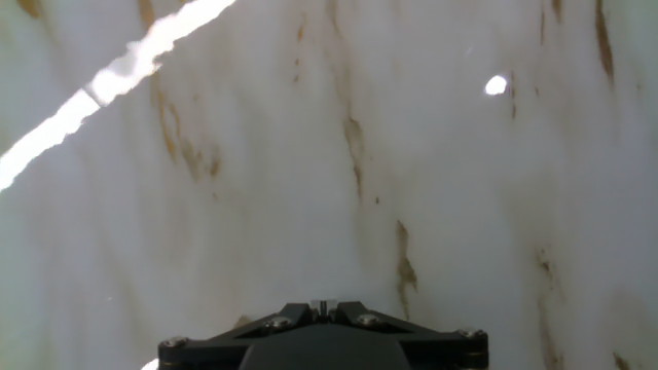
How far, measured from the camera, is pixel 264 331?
12.5 centimetres
